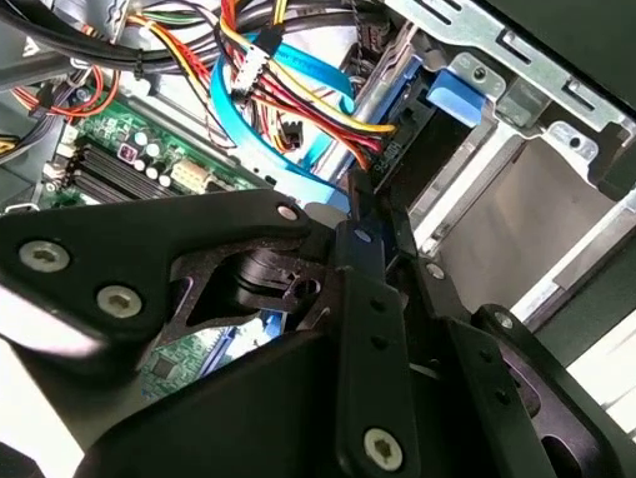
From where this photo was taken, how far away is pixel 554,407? 9.9 cm
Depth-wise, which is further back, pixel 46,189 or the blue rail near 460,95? pixel 46,189
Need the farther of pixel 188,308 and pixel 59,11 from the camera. pixel 59,11
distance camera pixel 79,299 6.8 cm
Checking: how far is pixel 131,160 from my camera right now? 31.6 cm
